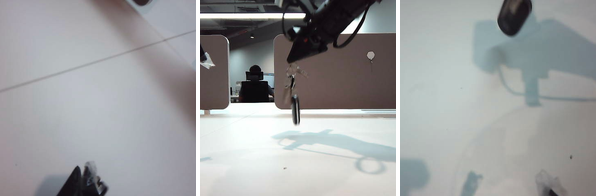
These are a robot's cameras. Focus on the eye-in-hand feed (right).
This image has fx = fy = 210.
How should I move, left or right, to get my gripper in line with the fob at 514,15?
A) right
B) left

A

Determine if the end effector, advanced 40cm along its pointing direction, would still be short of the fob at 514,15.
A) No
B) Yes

A

